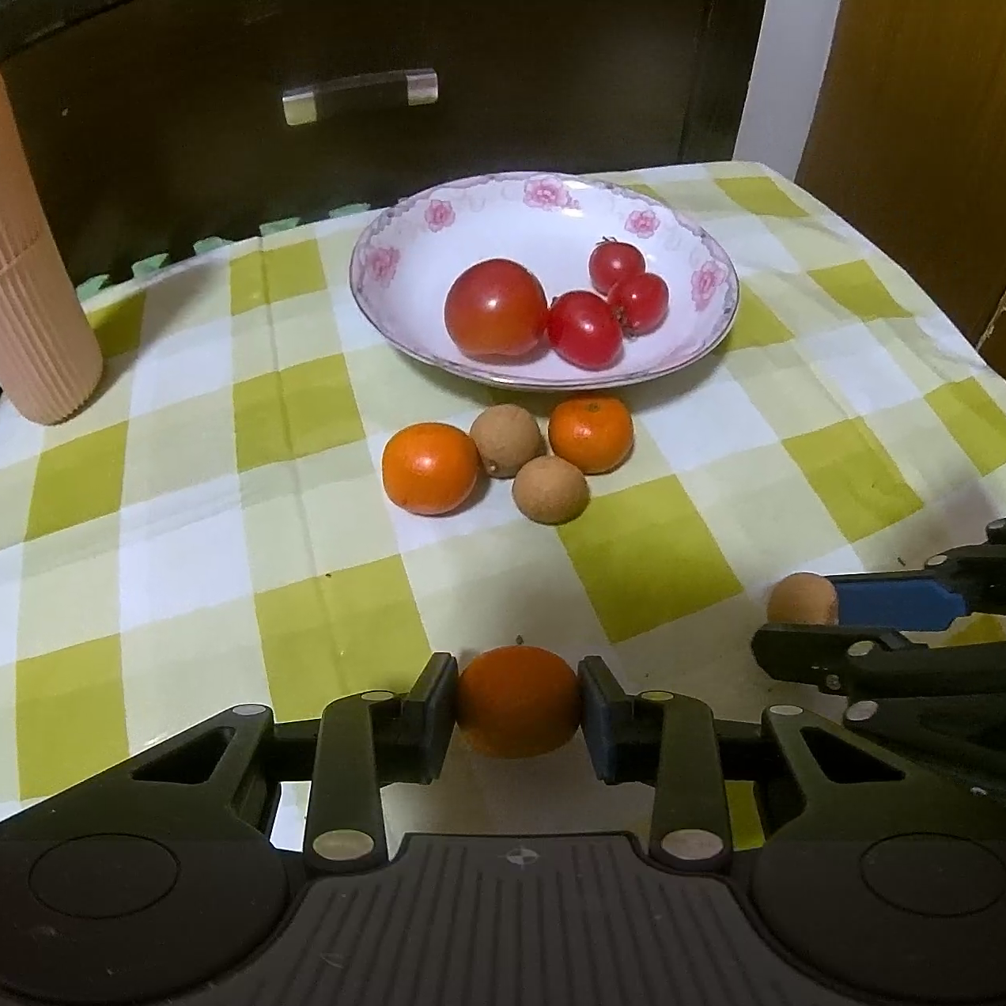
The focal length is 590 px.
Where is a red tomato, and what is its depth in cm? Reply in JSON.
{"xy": [493, 308], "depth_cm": 21.4}
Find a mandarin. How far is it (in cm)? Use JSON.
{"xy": [428, 461], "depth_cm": 19.1}
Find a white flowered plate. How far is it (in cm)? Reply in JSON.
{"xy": [546, 222], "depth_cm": 29.7}
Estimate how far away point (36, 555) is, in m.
0.185
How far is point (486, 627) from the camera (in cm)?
18.8
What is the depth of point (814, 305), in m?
0.288
